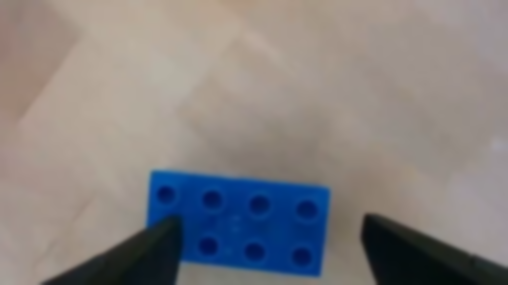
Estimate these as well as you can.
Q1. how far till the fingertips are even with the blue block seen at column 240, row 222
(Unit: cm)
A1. 0.5

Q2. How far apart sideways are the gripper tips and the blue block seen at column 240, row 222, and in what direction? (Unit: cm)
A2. 1.1 to the left

